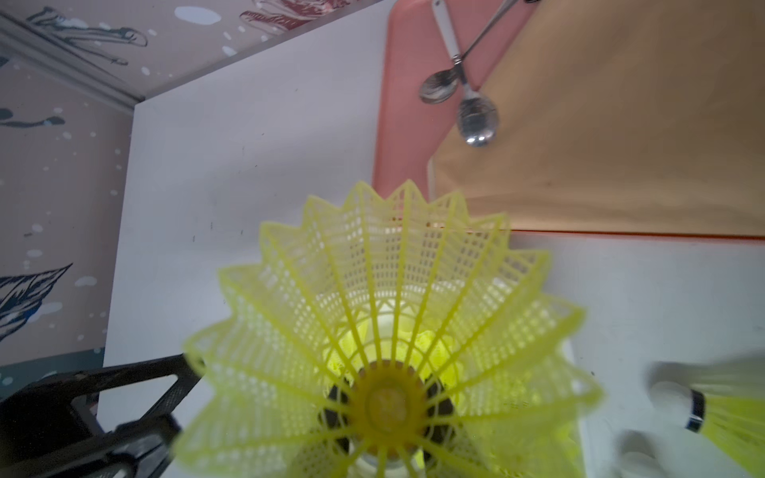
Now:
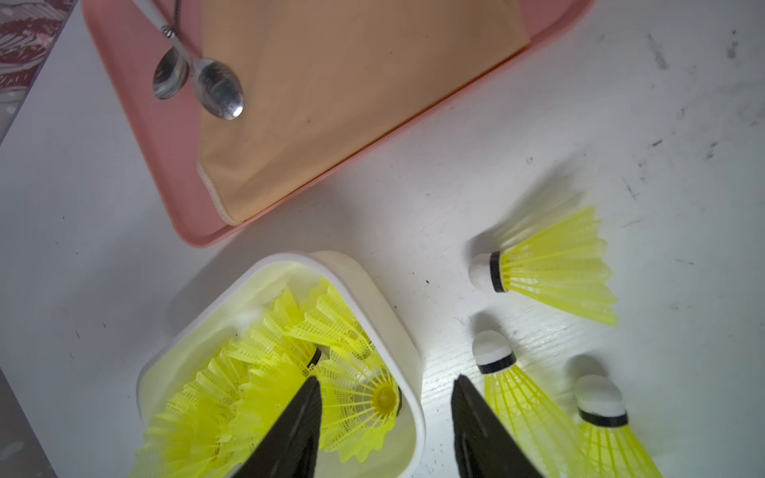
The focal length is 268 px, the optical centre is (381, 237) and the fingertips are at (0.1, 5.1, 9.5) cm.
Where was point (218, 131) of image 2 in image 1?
[459, 148]
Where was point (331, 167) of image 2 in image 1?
[547, 231]
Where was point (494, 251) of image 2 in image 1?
[690, 387]
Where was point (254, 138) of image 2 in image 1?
[489, 170]
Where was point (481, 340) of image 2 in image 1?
[642, 461]
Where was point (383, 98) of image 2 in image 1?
[629, 205]
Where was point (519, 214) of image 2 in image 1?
[725, 369]
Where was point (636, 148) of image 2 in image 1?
out of view
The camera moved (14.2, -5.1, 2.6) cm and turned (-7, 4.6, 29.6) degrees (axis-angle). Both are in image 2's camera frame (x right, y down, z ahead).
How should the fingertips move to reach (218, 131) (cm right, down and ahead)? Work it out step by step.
Same point in image 1: (459, 148)
Lens distortion: small
Corrected for the turn = (459, 148) rotated by (7, -4.6, -29.6) degrees = (376, 89)
Disparity in x = 376 - 218 = 158 px
Pixels from centre = 376 - 381 = -5 px
Depth = (focal length * move right - pixels from centre * move ahead) / disparity = (268 * 14.2 - (-5) * 2.6) / 158 = (3805.6 - (-13)) / 158 = 3818.6 / 158 = 24.2 cm
Right of the camera ≈ -14.7 cm
Down from the camera ≈ -8.9 cm
Offset = (right, down, depth) - fingertips = (-14.7, -8.9, 24.2) - (0.1, 5.1, 9.5) = (-14.8, -14.0, 14.7) cm
Between the fingers? no
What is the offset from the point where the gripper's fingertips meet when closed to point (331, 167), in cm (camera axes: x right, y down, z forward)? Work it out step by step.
Same point in image 1: (547, 231)
Lens distortion: small
Corrected for the turn = (547, 231) rotated by (7, -4.6, -29.6) degrees = (492, 125)
Disparity in x = 492 - 331 = 161 px
Pixels from centre = 492 - 381 = 111 px
Depth = (focal length * move right - pixels from centre * move ahead) / disparity = (268 * 14.2 - 111 * 2.6) / 161 = (3805.6 - 288.6) / 161 = 3517 / 161 = 21.8 cm
Right of the camera ≈ -4.1 cm
Down from the camera ≈ -5.3 cm
Offset = (right, down, depth) - fingertips = (-4.1, -5.3, 21.8) - (0.1, 5.1, 9.5) = (-4.2, -10.4, 12.3) cm
Between the fingers? no
